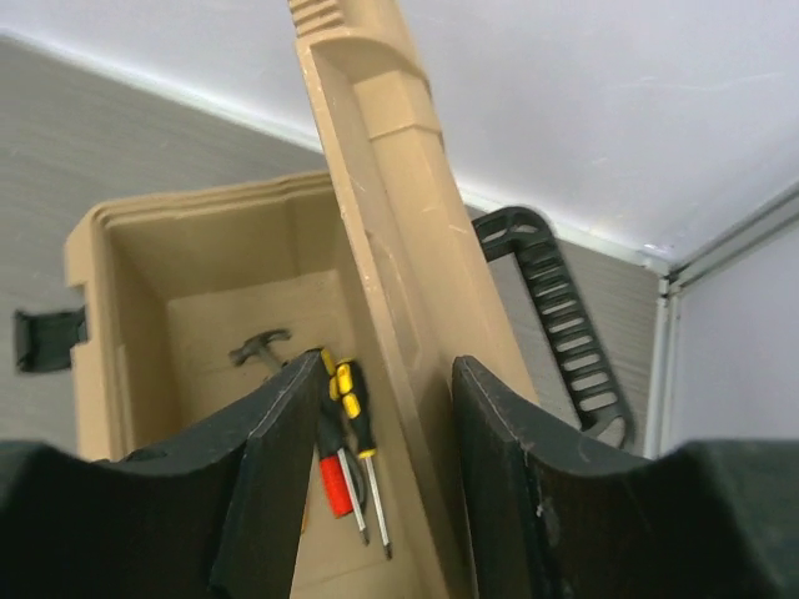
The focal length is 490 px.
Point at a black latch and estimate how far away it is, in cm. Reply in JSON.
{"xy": [45, 337], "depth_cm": 38.6}
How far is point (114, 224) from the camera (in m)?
0.398
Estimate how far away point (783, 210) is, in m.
0.517
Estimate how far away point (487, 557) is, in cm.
9.2
